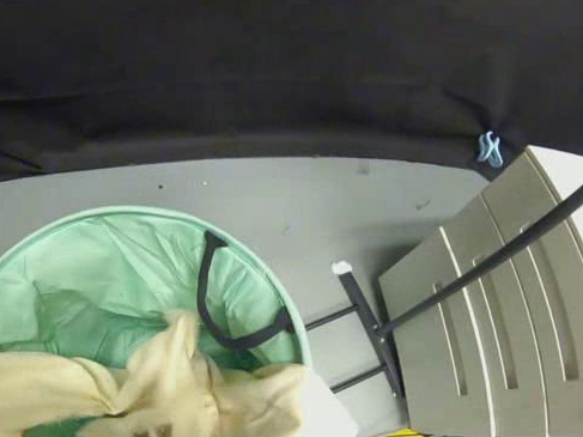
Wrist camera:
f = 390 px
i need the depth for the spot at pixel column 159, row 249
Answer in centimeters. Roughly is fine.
40
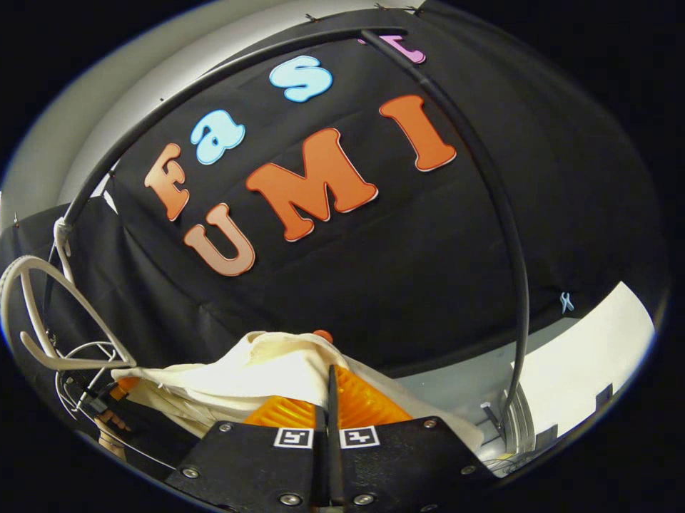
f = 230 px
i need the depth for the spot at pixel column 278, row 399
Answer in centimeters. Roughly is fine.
9
